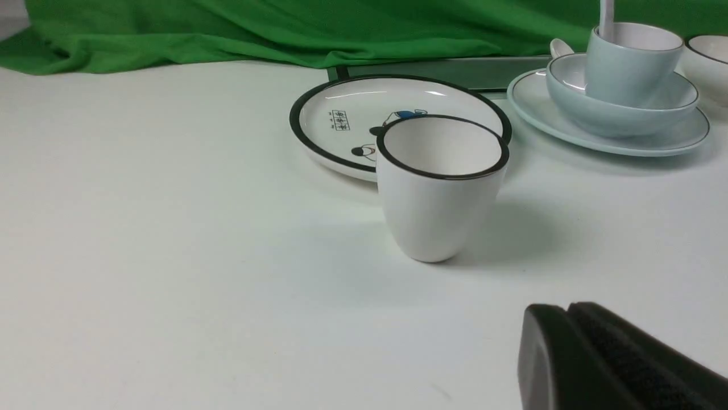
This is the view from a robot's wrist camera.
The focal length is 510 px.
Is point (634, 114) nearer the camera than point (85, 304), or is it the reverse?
point (85, 304)

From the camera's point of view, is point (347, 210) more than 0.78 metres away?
no

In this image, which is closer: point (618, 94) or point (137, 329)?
point (137, 329)

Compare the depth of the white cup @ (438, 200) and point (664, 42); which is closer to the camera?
the white cup @ (438, 200)

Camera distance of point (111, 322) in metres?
roughly 0.278 metres

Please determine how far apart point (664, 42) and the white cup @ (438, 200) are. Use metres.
roughly 0.307 metres

